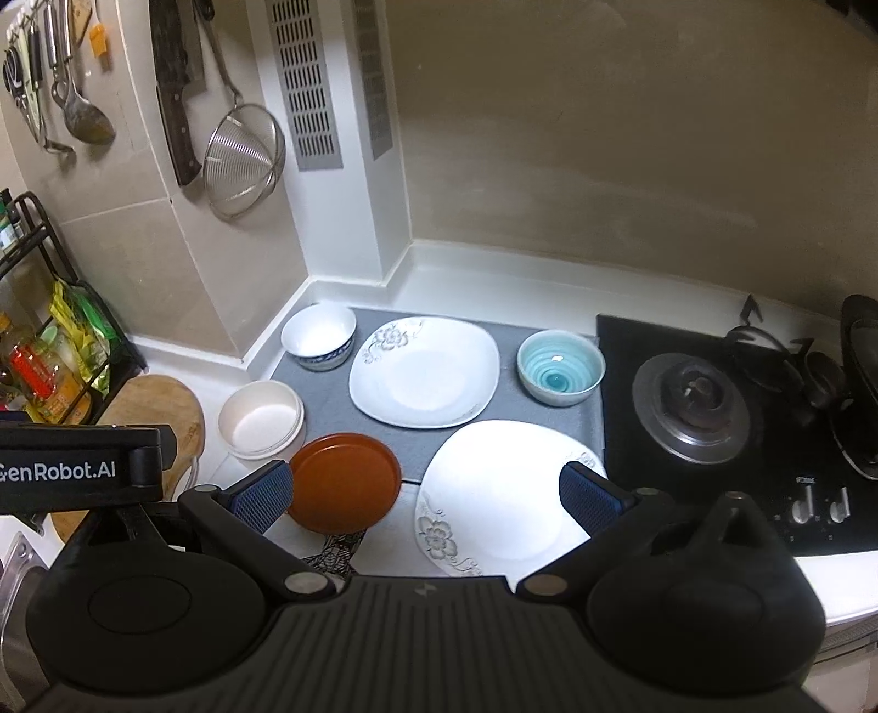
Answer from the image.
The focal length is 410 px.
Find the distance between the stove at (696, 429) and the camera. 48.9cm
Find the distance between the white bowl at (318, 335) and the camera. 60.6cm
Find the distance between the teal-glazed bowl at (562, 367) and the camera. 58.9cm
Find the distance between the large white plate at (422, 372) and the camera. 60.0cm
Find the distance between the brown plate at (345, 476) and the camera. 49.1cm
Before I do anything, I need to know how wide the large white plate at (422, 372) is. 21.0cm
